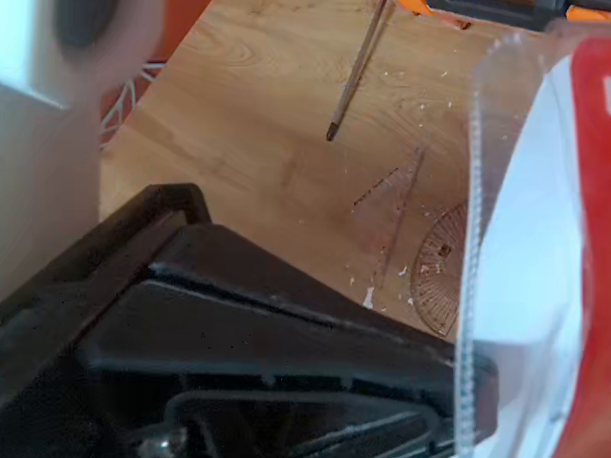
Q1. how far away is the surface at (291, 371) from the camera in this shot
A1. 12.9 cm

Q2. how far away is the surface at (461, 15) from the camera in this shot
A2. 44.6 cm

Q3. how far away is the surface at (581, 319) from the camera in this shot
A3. 9.3 cm

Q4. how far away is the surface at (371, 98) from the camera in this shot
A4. 51.5 cm

